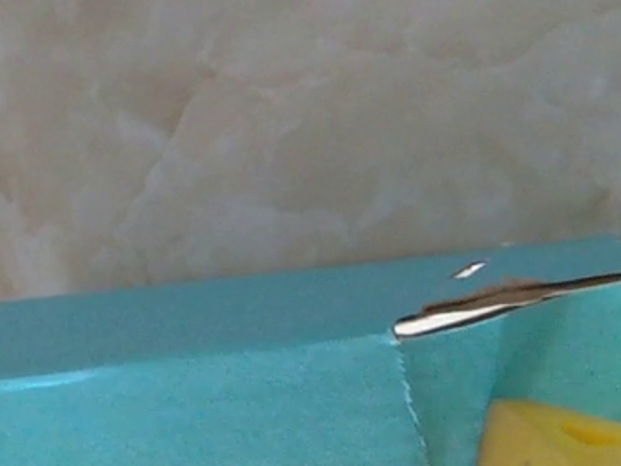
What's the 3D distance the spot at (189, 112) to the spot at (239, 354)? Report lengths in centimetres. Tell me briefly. Taking depth into account, the spot at (189, 112) and the spot at (239, 354) are 15.8 centimetres apart.
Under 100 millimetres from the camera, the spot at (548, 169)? no
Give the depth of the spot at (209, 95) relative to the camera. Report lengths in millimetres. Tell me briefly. In camera coordinates, the spot at (209, 95) has a depth of 245 millimetres.
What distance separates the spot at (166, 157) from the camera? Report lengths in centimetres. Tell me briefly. The spot at (166, 157) lies at roughly 25.8 centimetres from the camera.
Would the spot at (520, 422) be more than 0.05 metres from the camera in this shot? yes
